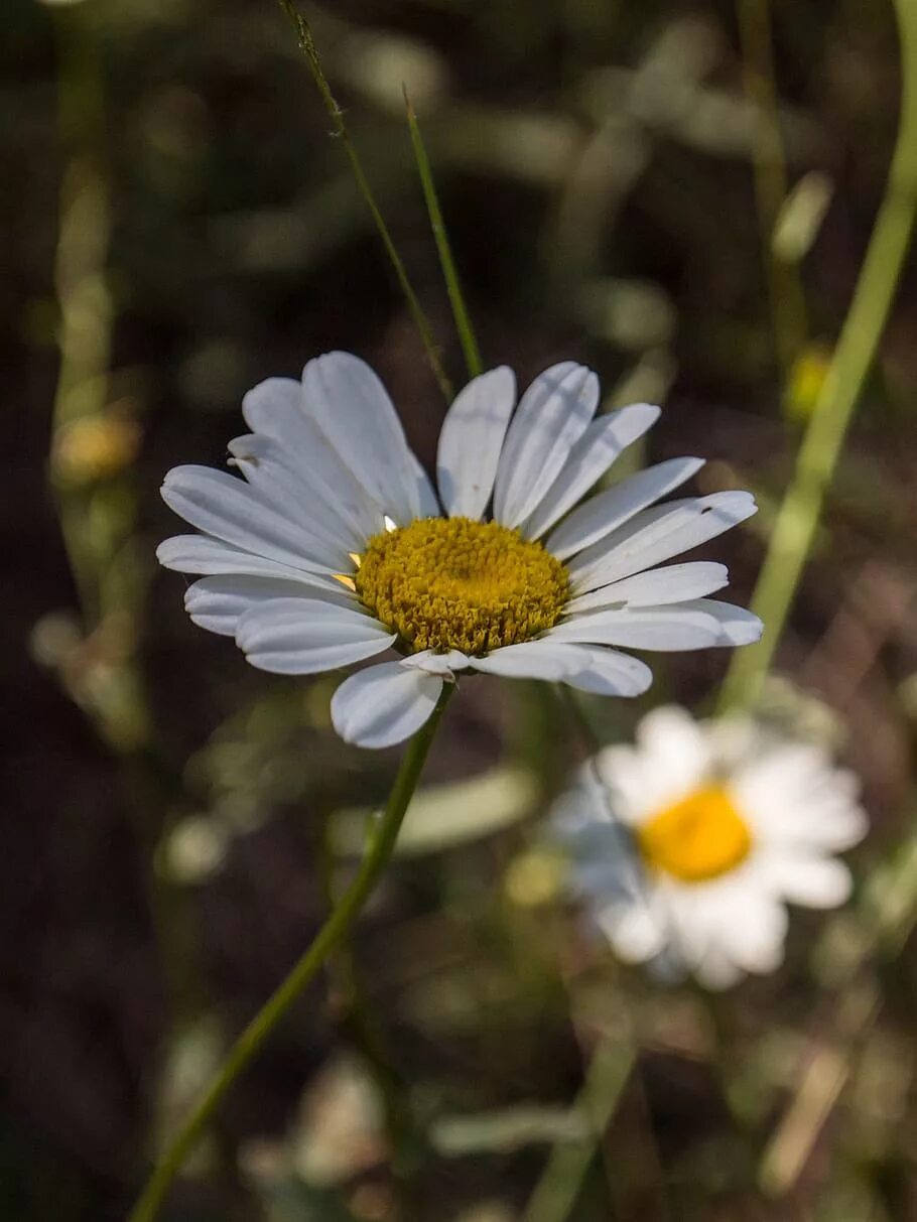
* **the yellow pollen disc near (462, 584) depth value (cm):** 15.4
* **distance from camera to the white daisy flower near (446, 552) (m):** 0.159
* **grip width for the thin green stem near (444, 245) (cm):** 0.1
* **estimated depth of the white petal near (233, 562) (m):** 0.145
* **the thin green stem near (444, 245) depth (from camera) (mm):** 158
